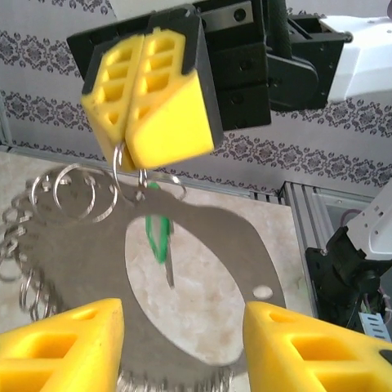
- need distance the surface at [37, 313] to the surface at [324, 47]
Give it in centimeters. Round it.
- ~49 centimeters
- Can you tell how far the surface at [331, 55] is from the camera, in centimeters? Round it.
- ~24 centimeters
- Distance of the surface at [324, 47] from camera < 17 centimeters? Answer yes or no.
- no
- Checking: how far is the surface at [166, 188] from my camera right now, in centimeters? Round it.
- ~73 centimeters
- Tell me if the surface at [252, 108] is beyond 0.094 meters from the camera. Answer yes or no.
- yes
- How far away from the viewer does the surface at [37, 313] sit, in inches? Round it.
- ~18 inches
